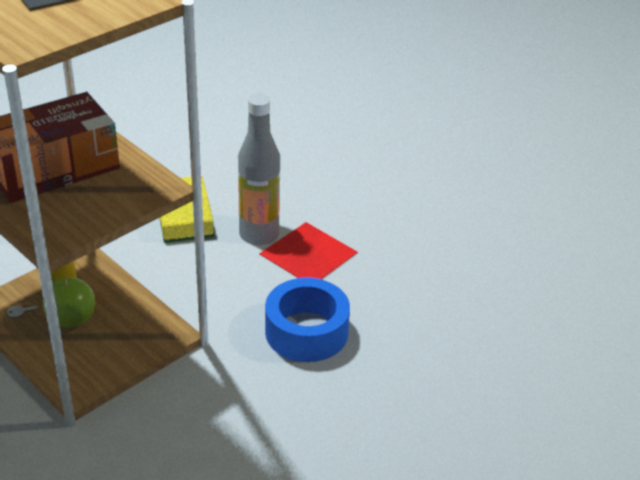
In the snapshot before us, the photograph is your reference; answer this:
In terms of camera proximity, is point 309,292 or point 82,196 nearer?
point 82,196

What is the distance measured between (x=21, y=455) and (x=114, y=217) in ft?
1.006

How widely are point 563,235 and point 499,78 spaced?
456 millimetres

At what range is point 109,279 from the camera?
1.464 metres

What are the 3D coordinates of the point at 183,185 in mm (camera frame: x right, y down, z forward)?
(-159, -64, 1239)

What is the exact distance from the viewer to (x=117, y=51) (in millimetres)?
1975

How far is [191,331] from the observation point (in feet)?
4.564

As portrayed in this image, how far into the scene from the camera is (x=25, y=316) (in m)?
1.402

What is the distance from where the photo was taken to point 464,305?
4.819 feet

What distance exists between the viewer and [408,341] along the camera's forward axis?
55.53 inches

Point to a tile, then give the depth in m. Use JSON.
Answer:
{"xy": [308, 252], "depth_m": 1.541}

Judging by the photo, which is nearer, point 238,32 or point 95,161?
point 95,161

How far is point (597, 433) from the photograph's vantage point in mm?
1299

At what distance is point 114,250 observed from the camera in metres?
1.533

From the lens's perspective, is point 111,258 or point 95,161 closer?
point 95,161

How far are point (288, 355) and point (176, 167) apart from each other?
0.459 meters

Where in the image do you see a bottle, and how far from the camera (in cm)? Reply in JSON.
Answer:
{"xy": [259, 177], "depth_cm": 147.6}

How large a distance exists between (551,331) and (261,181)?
44.7cm

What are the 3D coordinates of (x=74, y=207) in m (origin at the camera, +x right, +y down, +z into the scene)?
(-0.278, -0.037, 1.200)
